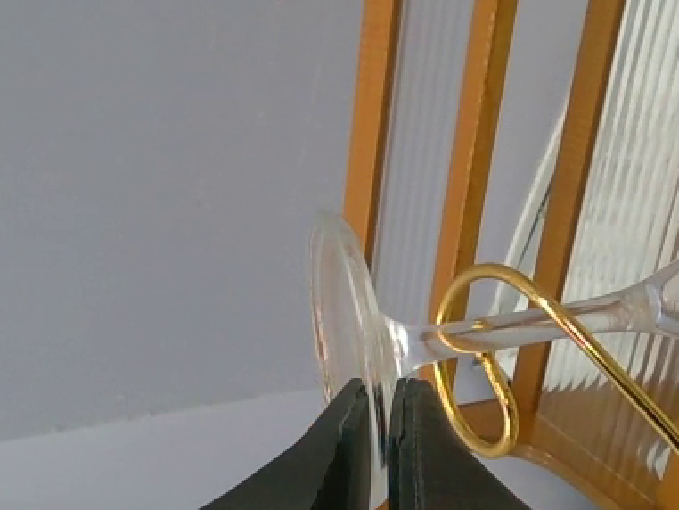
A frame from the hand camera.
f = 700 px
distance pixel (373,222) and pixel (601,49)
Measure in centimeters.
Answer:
16.3 cm.
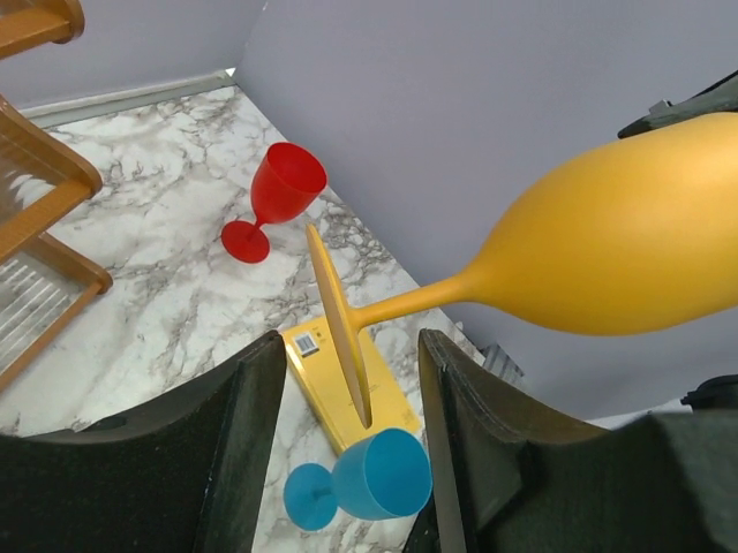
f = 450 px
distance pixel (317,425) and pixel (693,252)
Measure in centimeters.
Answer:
51.8 cm.
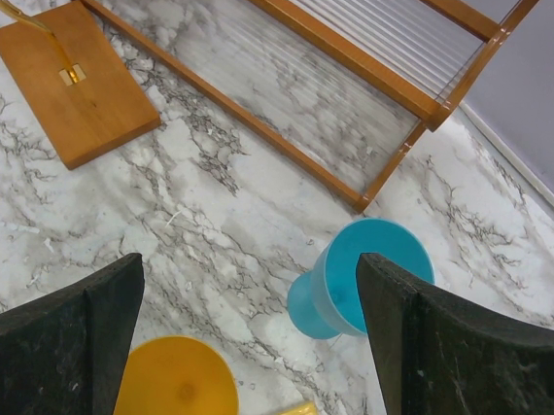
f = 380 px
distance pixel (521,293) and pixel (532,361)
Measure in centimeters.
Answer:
48.5 cm.
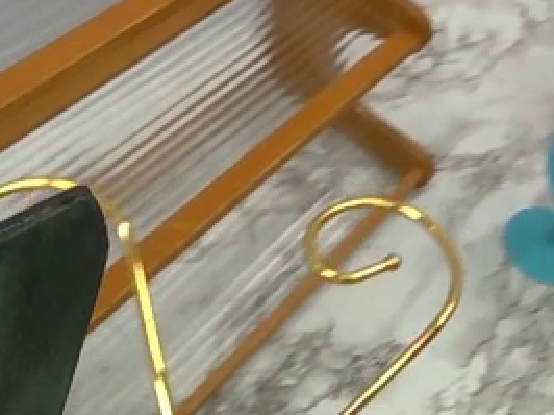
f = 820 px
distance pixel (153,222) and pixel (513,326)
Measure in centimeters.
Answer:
28.9 cm.
